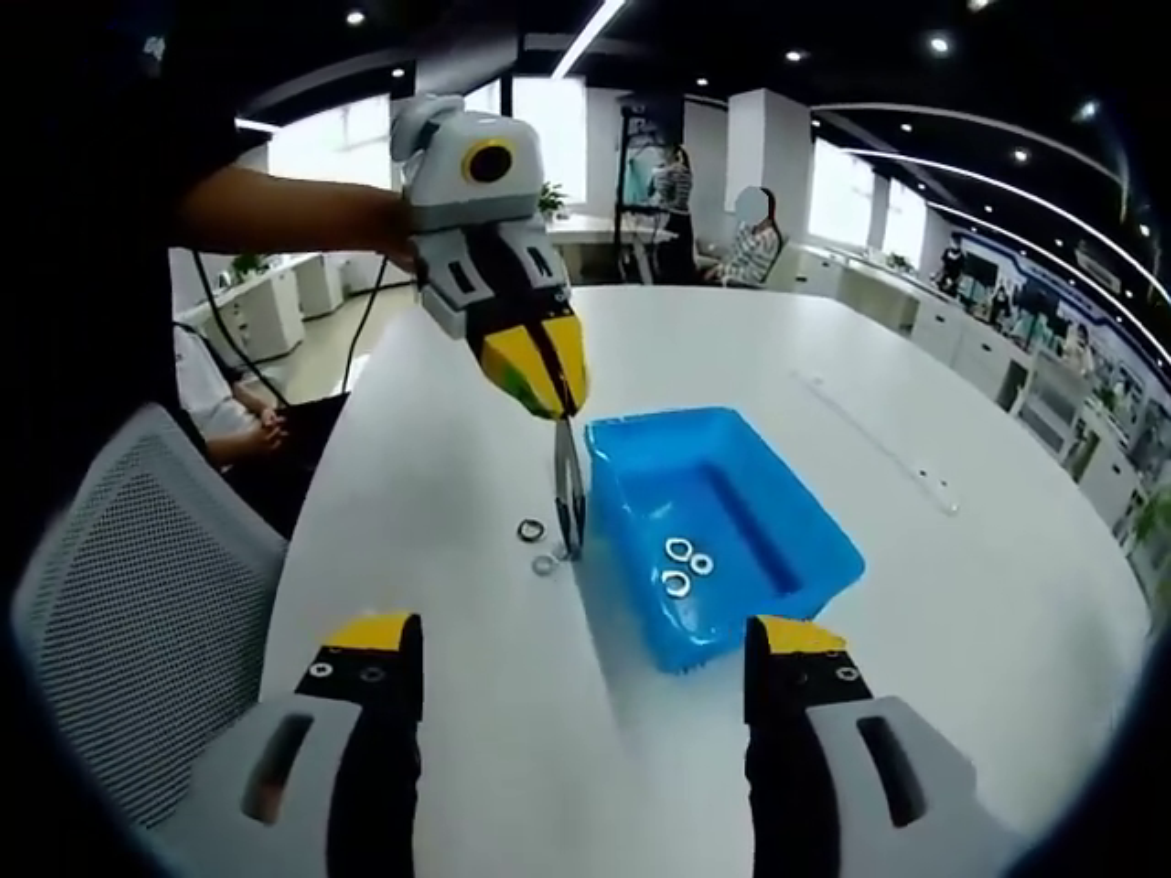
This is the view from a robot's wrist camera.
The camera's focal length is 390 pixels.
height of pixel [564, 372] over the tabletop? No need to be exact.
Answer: 5 in
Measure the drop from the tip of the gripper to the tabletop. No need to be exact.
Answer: 3 in
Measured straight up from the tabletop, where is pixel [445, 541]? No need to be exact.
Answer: 0 in
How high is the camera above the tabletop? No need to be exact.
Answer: 8 in
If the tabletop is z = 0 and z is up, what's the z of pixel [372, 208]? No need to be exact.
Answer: 8 in
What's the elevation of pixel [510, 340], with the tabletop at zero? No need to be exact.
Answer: 5 in
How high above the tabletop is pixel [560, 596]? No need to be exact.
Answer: 0 in
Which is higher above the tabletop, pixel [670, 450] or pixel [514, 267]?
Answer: Pixel [514, 267]
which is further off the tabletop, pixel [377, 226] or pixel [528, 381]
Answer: Pixel [377, 226]
